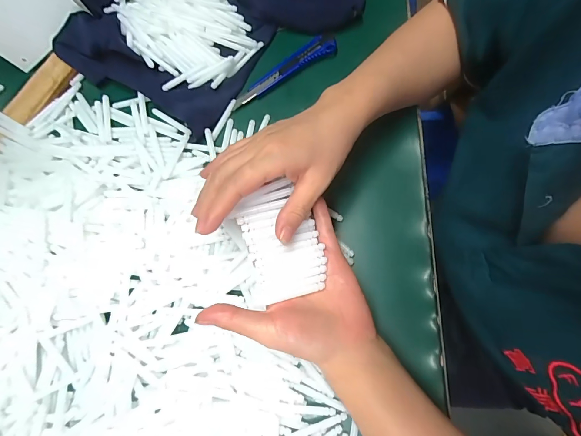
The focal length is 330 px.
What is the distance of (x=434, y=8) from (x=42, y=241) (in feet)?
1.42

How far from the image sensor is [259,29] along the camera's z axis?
385 millimetres

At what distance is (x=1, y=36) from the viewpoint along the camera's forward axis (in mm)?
390

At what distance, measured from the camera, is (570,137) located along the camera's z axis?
162 mm

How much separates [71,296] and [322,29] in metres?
0.38

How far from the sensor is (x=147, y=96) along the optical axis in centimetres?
38.3

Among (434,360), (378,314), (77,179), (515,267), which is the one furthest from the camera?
(77,179)

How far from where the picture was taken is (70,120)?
39.0 cm

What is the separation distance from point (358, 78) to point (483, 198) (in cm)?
14.8

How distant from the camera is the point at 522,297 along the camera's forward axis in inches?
8.30

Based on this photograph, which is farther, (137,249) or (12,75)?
(12,75)

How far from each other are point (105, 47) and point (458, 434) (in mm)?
493

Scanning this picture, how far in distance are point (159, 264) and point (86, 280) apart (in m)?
0.07

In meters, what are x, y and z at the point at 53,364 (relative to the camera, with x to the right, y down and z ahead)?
(-0.208, 0.130, 0.313)

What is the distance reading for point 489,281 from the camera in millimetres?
239

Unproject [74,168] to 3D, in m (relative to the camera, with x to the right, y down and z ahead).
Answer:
(-0.216, -0.050, 0.355)

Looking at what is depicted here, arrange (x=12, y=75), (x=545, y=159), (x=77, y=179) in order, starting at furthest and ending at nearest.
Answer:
(x=12, y=75), (x=77, y=179), (x=545, y=159)

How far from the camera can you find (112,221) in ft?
1.11

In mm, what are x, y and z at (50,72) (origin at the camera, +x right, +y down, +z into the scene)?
(-267, -164, 399)

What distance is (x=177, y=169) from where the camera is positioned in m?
0.35

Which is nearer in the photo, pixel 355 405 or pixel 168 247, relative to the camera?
pixel 355 405

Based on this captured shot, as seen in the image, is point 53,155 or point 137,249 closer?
point 137,249

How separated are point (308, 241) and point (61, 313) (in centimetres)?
23.7
